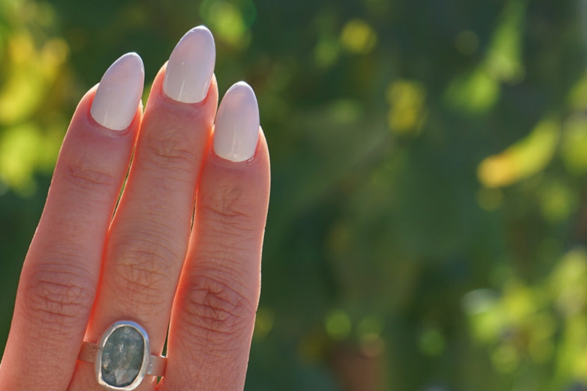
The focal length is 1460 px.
<question>Tell me how far into the scene the ring sits, measured from the camera. (Unit: millimeters) No need to be exact.</question>
<answer>approximately 340 mm</answer>
